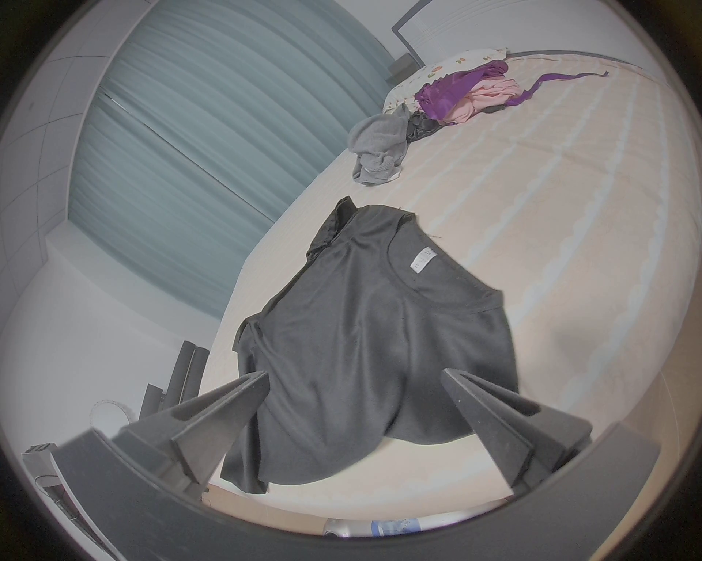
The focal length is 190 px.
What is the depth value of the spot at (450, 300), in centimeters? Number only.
16.9
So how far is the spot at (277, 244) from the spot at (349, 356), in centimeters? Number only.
73.0
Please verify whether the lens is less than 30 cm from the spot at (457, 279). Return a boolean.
true
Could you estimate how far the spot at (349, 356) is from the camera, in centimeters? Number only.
21.4
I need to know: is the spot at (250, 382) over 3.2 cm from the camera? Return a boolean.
true
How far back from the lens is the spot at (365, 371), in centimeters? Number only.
18.8
